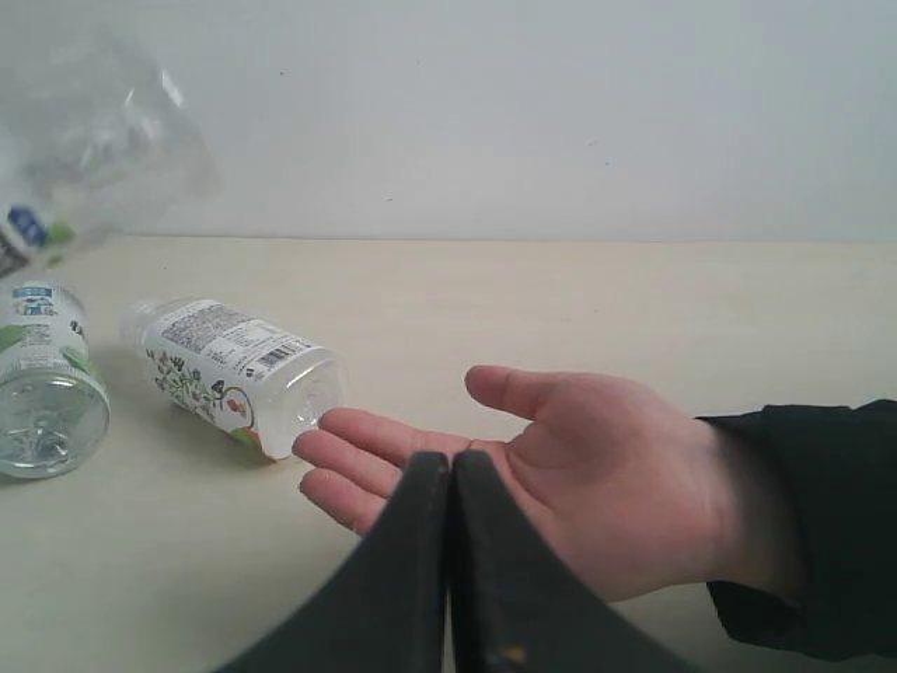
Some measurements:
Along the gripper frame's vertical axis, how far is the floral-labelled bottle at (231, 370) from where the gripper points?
9.1 cm down.
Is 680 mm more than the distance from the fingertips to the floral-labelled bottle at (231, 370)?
Yes.
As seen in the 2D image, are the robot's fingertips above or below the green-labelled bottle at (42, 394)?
Below.
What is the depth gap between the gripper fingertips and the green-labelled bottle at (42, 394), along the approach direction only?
24.6 cm.
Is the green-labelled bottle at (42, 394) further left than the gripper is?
Yes.
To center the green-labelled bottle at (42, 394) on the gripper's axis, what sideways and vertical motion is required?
22.1 cm left / 10.5 cm down.
